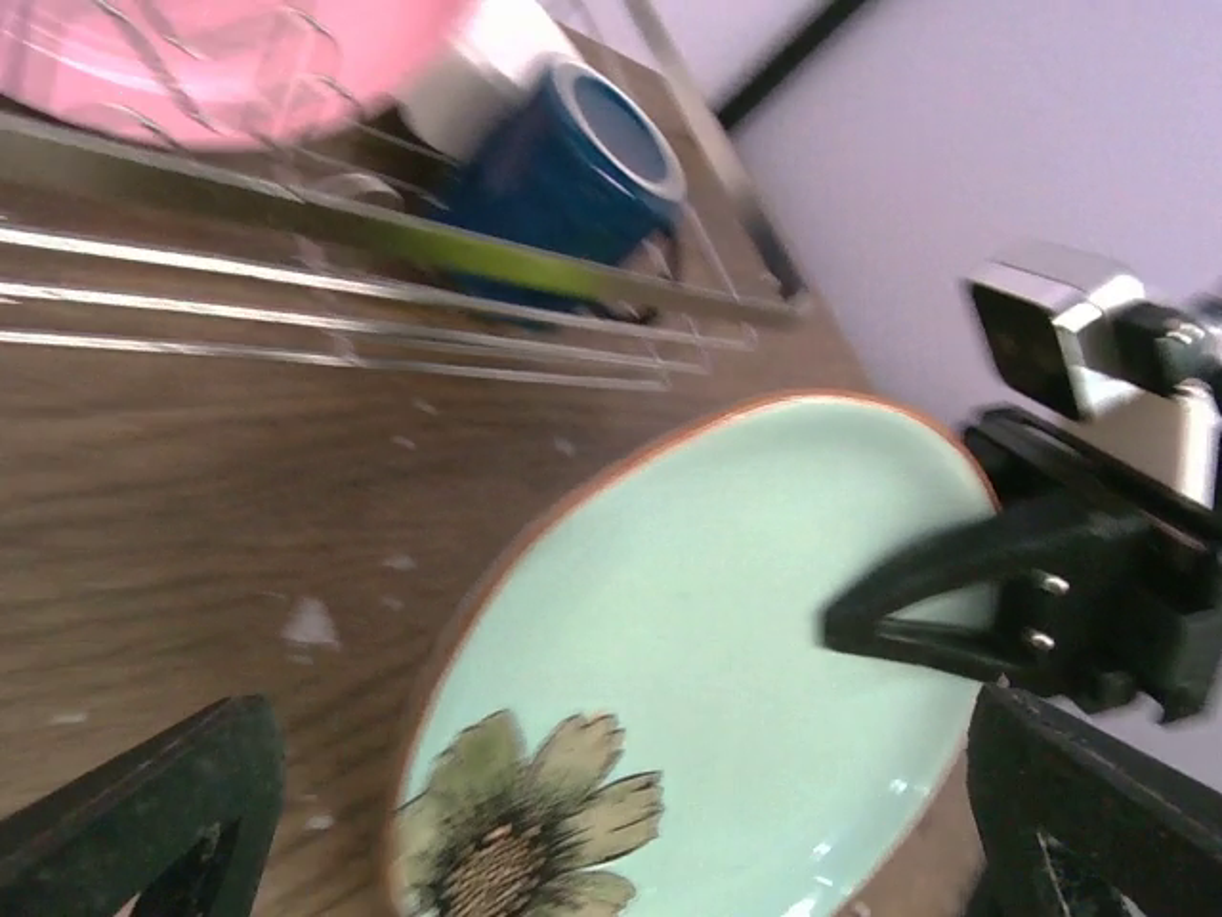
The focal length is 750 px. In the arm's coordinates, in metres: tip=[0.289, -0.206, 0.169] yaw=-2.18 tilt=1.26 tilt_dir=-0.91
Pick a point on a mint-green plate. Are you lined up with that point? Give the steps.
Mint-green plate: at (638, 744)
Where the gripper would land if it went straight down: (196, 912)
Offset right in the picture ≈ 0.081 m
Offset up in the picture ≈ 0.041 m
Picture right, in the arm's axes = (cos(yaw), sin(yaw)) = (cos(-2.18), sin(-2.18)) = (-0.572, -0.820)
Picture up, in the arm's axes = (-sin(yaw), cos(yaw)) = (0.820, -0.572)
Move = offset right × picture right + offset up × picture up = 0.081 × (-0.572, -0.820) + 0.041 × (0.820, -0.572) = (-0.013, -0.090) m
Goal = tip + move = (0.289, -0.206) + (-0.013, -0.090) = (0.276, -0.296) m
Length of the move = √((-0.013)² + (-0.090)²) = 0.091 m
Lined up (within 0.02 m)? 0.091 ≥ 0.02, so no
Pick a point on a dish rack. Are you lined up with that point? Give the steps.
Dish rack: at (308, 224)
Where the gripper would land if it went straight down: (196, 912)
Offset right in the picture ≈ -0.053 m (measured in the arm's xy plane; from this camera angle, the point appears right of the landing spot)
Offset up in the picture ≈ 0.125 m
Picture right, in the arm's axes = (cos(yaw), sin(yaw)) = (cos(-2.18), sin(-2.18)) = (-0.572, -0.820)
Picture up, in the arm's axes = (-sin(yaw), cos(yaw)) = (0.820, -0.572)
Move = offset right × picture right + offset up × picture up = -0.053 × (-0.572, -0.820) + 0.125 × (0.820, -0.572) = (0.133, -0.028) m
Goal = tip + move = (0.289, -0.206) + (0.133, -0.028) = (0.422, -0.234) m
Length of the move = √(0.133² + (-0.028)²) = 0.136 m
Lined up (within 0.02 m)? 0.136 ≥ 0.02, so no
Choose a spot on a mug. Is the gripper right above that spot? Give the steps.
Mug: at (575, 176)
Where the gripper would land if it went straight down: (196, 912)
Offset right in the picture ≈ 0.025 m
Offset up in the picture ≈ 0.243 m
Picture right, in the arm's axes = (cos(yaw), sin(yaw)) = (cos(-2.18), sin(-2.18)) = (-0.572, -0.820)
Picture up, in the arm's axes = (-sin(yaw), cos(yaw)) = (0.820, -0.572)
Move = offset right × picture right + offset up × picture up = 0.025 × (-0.572, -0.820) + 0.243 × (0.820, -0.572) = (0.185, -0.159) m
Goal = tip + move = (0.289, -0.206) + (0.185, -0.159) = (0.474, -0.365) m
Length of the move = √(0.185² + (-0.159)²) = 0.244 m
Lined up (within 0.02 m)? 0.244 ≥ 0.02, so no
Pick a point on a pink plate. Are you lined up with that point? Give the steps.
Pink plate: at (218, 75)
Where the gripper would land if it went straight down: (196, 912)
Offset right in the picture ≈ -0.094 m (measured in the arm's xy plane; from this camera angle, the point appears right of the landing spot)
Offset up in the picture ≈ 0.245 m
Picture right, in the arm's axes = (cos(yaw), sin(yaw)) = (cos(-2.18), sin(-2.18)) = (-0.572, -0.820)
Picture up, in the arm's axes = (-sin(yaw), cos(yaw)) = (0.820, -0.572)
Move = offset right × picture right + offset up × picture up = -0.094 × (-0.572, -0.820) + 0.245 × (0.820, -0.572) = (0.255, -0.063) m
Goal = tip + move = (0.289, -0.206) + (0.255, -0.063) = (0.544, -0.269) m
Length of the move = √(0.255² + (-0.063)²) = 0.263 m
Lined up (within 0.02 m)? 0.263 ≥ 0.02, so no
